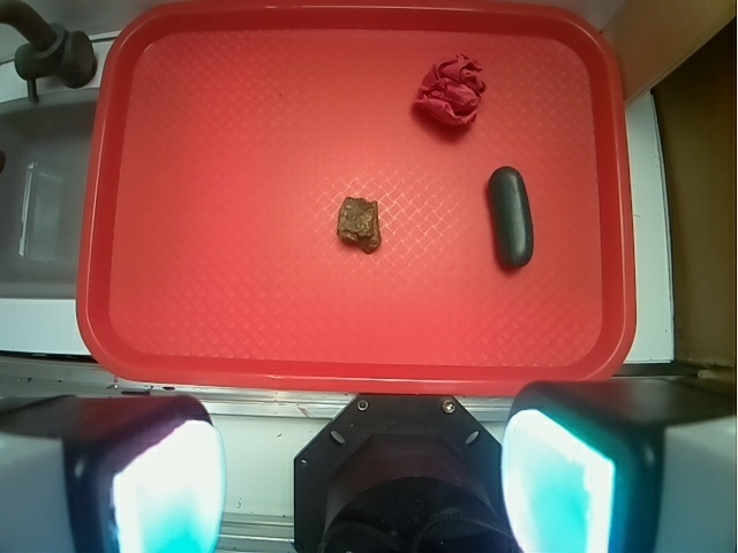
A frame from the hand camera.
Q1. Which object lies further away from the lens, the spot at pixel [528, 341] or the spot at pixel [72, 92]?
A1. the spot at pixel [72, 92]

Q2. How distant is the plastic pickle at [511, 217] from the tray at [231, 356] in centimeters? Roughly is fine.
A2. 23 cm

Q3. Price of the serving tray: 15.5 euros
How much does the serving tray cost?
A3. 15.5 euros

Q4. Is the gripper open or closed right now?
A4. It's open.

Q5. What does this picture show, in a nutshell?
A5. It's a view from above, past a gripper, of a red tray with a few small objects on it beside a sink.

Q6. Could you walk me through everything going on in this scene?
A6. A red rectangular tray holds three small items: a crumpled reddish-pink ball, a rough brown chunk and a smooth dark rounded-end cylinder. A grey sink with a dark tap is on the left, and a wooden surface is on the right. Parts of a dark gripper with brightly lit, bluish-white fingers show along the bottom.

